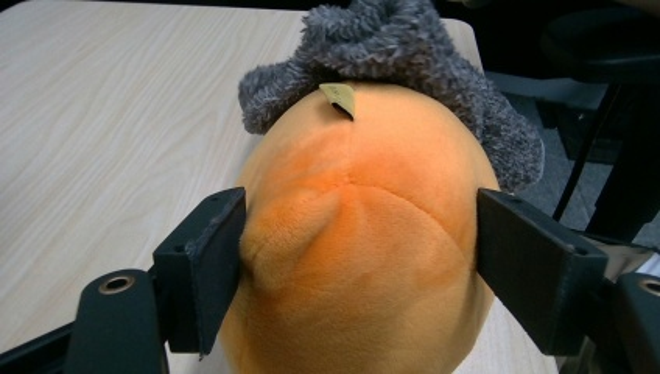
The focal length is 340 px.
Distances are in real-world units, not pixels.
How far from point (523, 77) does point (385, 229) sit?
136.6 cm

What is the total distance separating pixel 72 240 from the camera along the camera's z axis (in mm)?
209

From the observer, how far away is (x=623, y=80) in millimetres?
258

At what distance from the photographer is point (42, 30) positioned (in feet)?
1.327

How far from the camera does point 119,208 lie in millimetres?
225

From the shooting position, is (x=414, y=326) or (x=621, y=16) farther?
(x=621, y=16)

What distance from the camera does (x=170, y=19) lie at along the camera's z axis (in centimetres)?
41.6

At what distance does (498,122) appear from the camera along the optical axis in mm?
159

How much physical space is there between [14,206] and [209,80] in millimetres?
180

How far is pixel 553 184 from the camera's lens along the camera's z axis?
3.535 ft

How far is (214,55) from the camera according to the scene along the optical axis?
35.6 centimetres

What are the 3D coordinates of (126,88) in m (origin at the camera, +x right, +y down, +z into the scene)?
(-0.193, -0.094, 0.319)

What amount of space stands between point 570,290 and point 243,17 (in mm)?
445

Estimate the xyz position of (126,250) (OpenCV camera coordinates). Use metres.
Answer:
(-0.123, 0.038, 0.204)

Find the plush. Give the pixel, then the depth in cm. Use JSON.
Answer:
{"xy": [366, 194], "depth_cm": 7.5}

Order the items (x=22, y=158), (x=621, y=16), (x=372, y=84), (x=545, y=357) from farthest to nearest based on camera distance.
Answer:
(x=621, y=16) > (x=22, y=158) > (x=545, y=357) > (x=372, y=84)

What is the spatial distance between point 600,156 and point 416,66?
1348 mm
